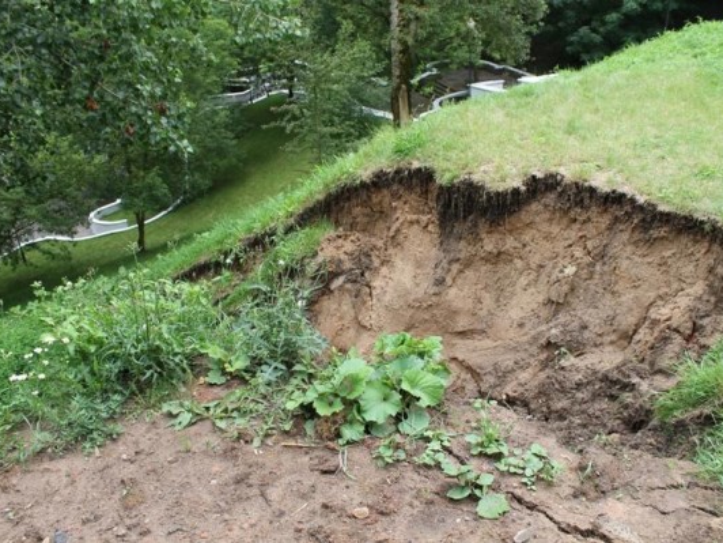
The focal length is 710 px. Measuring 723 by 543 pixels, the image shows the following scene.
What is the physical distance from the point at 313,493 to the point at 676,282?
9.46 ft

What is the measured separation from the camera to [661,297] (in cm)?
468

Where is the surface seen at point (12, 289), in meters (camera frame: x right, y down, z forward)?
(-10.08, 0.51, 20.51)

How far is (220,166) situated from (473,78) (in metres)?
11.7

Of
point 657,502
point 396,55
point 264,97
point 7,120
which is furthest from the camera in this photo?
point 264,97

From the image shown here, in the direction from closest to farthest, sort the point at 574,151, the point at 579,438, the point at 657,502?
the point at 657,502
the point at 579,438
the point at 574,151

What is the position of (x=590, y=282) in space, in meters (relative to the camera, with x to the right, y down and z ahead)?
(1.61, 0.08, 5.01)

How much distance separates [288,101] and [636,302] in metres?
20.6

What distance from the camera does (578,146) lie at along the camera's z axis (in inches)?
228

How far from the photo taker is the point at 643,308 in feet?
15.4

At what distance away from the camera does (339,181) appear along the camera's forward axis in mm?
6331

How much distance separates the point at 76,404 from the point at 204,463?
88 centimetres

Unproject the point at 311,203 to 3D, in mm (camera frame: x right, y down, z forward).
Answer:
(-443, -607, 6346)

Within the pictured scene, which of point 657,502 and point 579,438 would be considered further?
point 579,438

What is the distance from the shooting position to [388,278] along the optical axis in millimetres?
5849

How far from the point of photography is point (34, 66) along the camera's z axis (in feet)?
20.3

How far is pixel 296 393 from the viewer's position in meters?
3.77

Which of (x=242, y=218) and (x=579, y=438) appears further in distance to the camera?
(x=242, y=218)

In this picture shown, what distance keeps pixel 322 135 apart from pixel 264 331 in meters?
15.3

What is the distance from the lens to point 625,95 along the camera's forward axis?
7.43 m

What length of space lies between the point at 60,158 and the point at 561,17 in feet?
68.2

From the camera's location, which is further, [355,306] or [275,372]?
[355,306]

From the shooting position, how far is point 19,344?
15.1 ft
